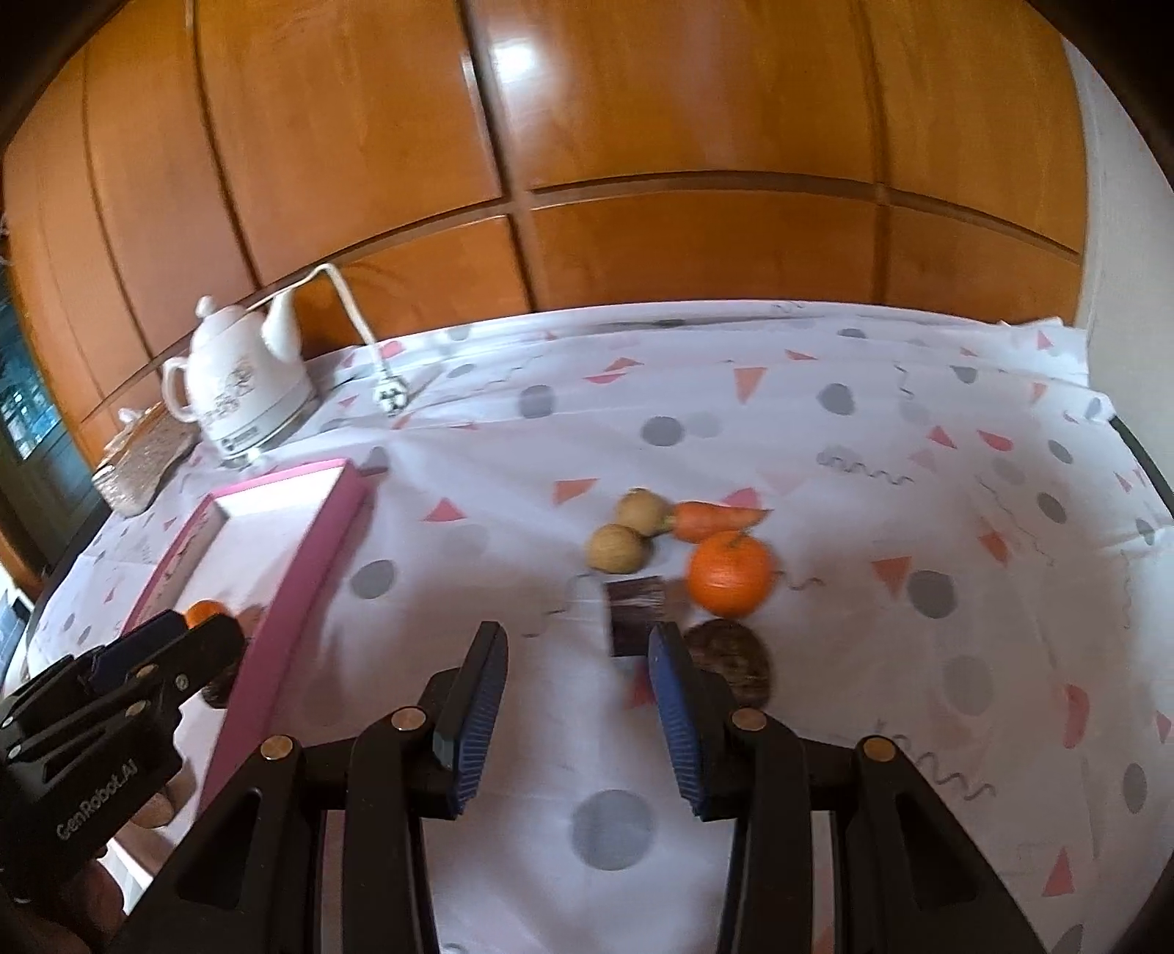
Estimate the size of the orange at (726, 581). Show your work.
Actual size: about 3.6 cm
Endpoints: (710, 611), (751, 537)
Size in the image = sqrt((751 - 710)^2 + (611 - 537)^2) = 85 px
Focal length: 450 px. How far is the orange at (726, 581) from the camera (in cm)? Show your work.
Distance from the camera = focal length * actual size / size in the image = 450 * 3.6 / 85 = 19.1 cm
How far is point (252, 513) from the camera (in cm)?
31.9
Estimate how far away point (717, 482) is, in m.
0.26
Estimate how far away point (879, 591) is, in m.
0.18
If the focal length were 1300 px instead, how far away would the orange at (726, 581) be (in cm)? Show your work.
Distance from the camera = focal length * actual size / size in the image = 1300 * 3.6 / 85 = 55.1 cm
